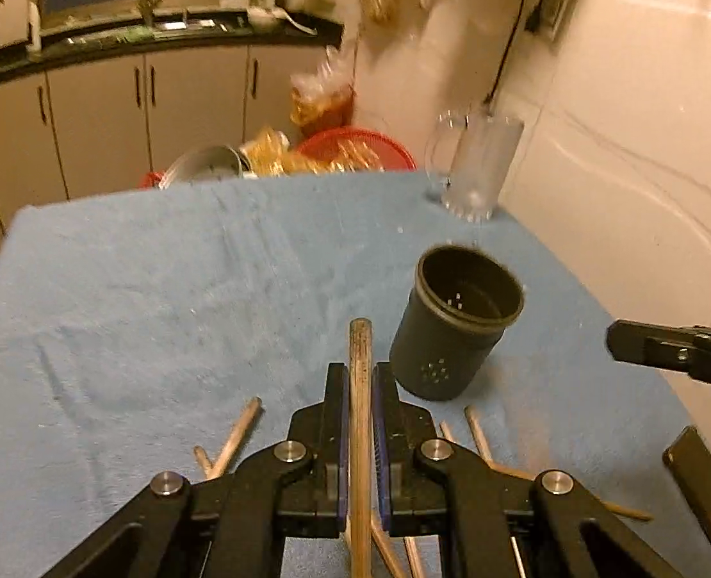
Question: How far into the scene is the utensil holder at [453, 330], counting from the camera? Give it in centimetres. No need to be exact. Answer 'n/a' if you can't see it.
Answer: around 25 centimetres

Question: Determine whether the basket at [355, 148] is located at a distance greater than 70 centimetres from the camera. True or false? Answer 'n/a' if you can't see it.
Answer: true

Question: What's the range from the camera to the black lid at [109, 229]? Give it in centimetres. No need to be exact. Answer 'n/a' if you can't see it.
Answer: n/a

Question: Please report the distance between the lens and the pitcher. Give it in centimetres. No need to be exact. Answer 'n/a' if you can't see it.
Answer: around 49 centimetres

